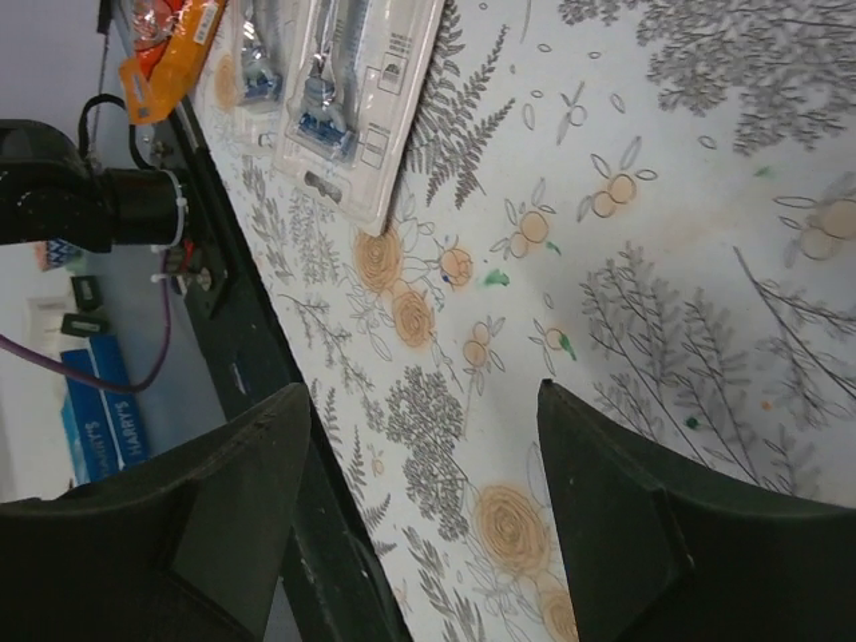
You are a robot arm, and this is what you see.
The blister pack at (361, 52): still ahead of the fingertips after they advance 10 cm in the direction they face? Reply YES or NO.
YES.

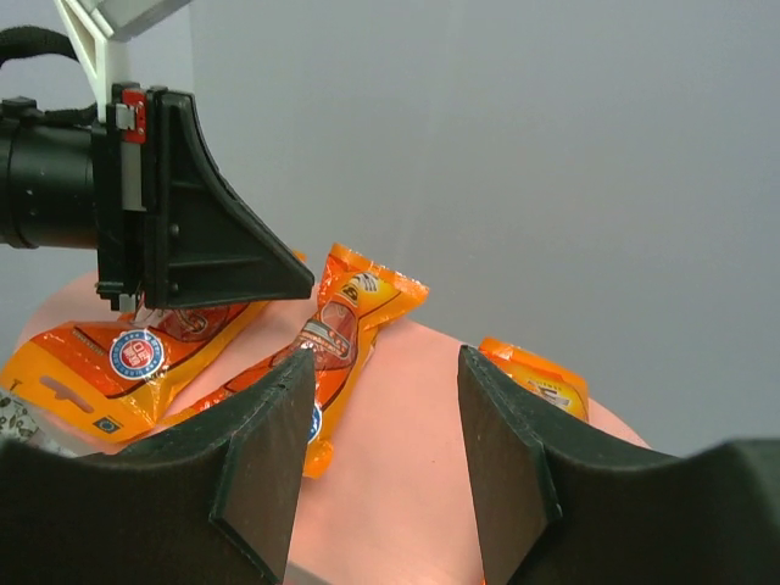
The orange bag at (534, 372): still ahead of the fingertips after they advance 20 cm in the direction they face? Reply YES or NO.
NO.

